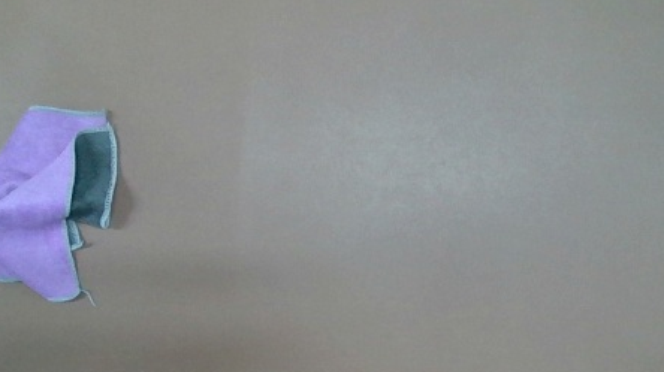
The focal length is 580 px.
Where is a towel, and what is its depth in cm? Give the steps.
Position in the image: (50, 181)
Edge pixels: (8, 281), (79, 111)
Size in pixels = sqrt((79 - 8)**2 + (281 - 111)**2) = 184 px
Physical size ~ 19.4 cm
Depth = focal length * physical size / size in pixels = 580 * 19.4 / 184 = 61.2 cm
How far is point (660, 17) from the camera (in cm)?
60.6
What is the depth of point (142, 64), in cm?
59.8
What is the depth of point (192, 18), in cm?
59.4
